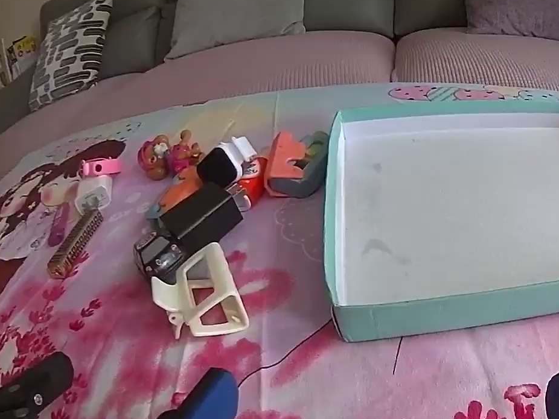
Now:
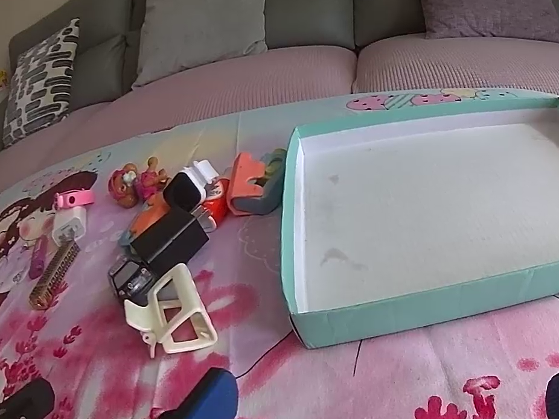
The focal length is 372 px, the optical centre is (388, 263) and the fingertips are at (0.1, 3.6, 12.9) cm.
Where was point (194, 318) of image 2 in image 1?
[227, 301]
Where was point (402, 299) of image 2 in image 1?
[450, 299]
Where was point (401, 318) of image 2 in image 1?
[449, 319]
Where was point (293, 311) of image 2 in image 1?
[335, 302]
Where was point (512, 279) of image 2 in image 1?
out of view
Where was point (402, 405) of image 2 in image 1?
[443, 408]
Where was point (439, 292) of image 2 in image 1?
[488, 295]
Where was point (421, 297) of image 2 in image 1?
[469, 299]
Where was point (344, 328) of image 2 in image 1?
[388, 324]
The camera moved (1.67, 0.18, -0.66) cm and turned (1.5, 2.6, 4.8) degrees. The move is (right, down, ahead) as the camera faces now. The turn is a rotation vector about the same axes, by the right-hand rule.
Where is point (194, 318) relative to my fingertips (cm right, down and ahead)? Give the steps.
In image 1: (227, 301)
Lens distortion: too large to triangulate
Depth by eye ≈ 19.4 cm
Right of the camera ≈ -11.3 cm
Down from the camera ≈ 3.2 cm
Offset = (right, down, depth) - fingertips = (-11.3, 3.2, 19.4) - (0.1, 3.6, 12.9) = (-11.4, -0.4, 6.5) cm
Between the fingers? no
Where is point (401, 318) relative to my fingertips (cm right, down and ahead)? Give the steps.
In image 1: (449, 319)
Lens distortion: small
Corrected for the turn = (449, 319) rotated by (-1.5, -2.6, -4.8) degrees = (437, 324)
Disparity in x = 437 - 401 = 36 px
Pixels from centre = 437 - 388 = 49 px
Depth = (focal length · move right - pixels from centre · move ahead) / disparity = (372 · 1.67 - 49 · (-0.66)) / 36 = (621.24 - (-32.34)) / 36 = 653.58 / 36 = 18.2 cm
Right of the camera = (x - centre x) · depth / focal length = (401 - 388) · 18.2 / 372 = 0.6 cm
Down from the camera = (y - centre y) · depth / focal length = (318 - 263) · 18.2 / 372 = 2.7 cm
Offset = (right, down, depth) - fingertips = (0.6, 2.7, 18.2) - (0.1, 3.6, 12.9) = (0.5, -0.9, 5.3) cm
Between the fingers? no
